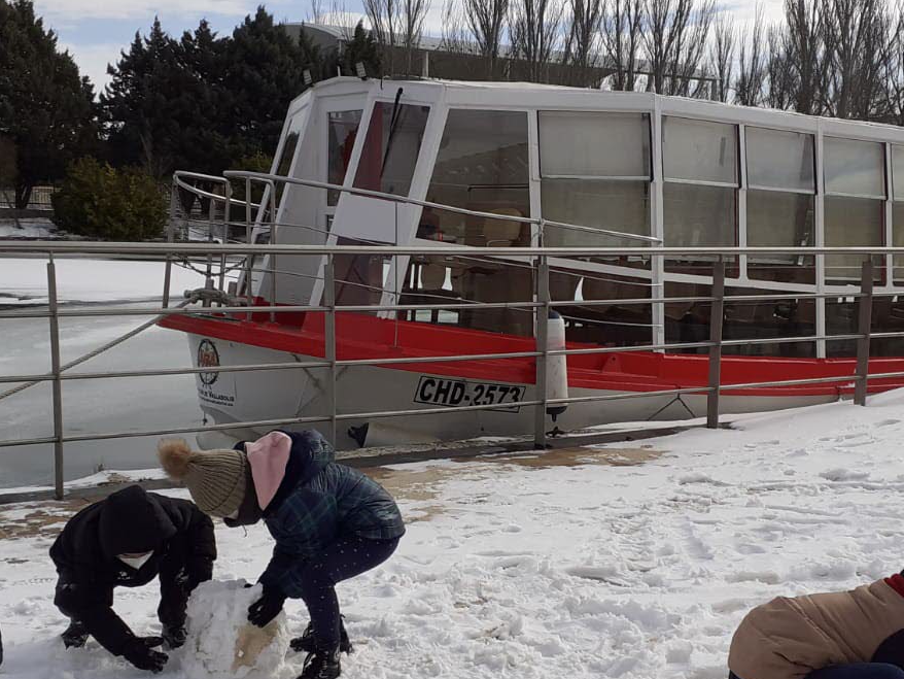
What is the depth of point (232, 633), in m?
3.789
